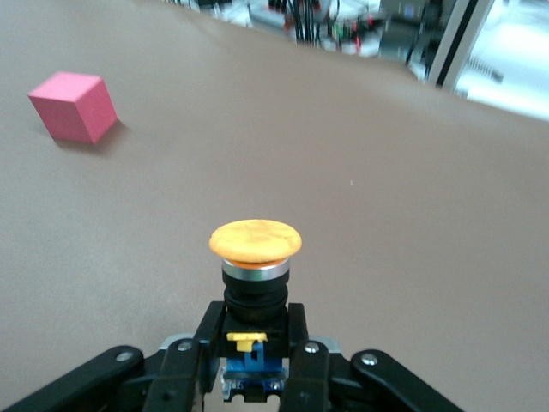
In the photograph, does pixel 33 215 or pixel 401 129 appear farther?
pixel 401 129

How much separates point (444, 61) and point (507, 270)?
0.320 metres

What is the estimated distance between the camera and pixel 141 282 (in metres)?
0.286

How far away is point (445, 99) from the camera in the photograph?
50.0 cm

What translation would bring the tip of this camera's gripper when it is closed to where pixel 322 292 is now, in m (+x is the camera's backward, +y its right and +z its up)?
(-0.119, 0.049, -0.008)

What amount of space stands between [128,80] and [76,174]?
219 millimetres

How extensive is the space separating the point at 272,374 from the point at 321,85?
469mm

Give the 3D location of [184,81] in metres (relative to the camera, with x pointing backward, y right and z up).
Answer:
(-0.521, -0.147, 0.202)

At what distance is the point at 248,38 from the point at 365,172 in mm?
411

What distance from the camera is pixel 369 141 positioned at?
0.426 metres

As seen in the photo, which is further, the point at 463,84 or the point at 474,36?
the point at 463,84

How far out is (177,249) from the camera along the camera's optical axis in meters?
0.310

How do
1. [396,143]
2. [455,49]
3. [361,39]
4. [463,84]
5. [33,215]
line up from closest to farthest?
[33,215], [396,143], [455,49], [463,84], [361,39]

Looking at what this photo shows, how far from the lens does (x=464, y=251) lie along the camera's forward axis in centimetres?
31.4

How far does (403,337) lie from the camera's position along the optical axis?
0.847 feet

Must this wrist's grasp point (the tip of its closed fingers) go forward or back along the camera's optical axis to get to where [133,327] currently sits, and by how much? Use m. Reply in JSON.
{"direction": "forward", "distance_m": 0.096}

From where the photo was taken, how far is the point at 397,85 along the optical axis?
0.526 meters

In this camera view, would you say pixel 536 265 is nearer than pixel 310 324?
No

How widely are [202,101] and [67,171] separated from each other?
0.202 meters

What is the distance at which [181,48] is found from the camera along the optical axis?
0.600m

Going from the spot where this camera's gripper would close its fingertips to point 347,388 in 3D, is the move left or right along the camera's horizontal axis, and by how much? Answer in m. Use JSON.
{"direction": "right", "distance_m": 0.033}

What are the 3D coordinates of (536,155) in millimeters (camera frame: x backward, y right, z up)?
(-413, 325, 68)

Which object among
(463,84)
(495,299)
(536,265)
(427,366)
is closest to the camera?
(427,366)

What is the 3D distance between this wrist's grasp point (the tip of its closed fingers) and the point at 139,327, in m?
0.140

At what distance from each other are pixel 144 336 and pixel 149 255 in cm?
7.6

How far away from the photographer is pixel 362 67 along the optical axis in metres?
0.565

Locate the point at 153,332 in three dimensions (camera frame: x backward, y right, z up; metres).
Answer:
(-0.258, -0.097, -0.096)
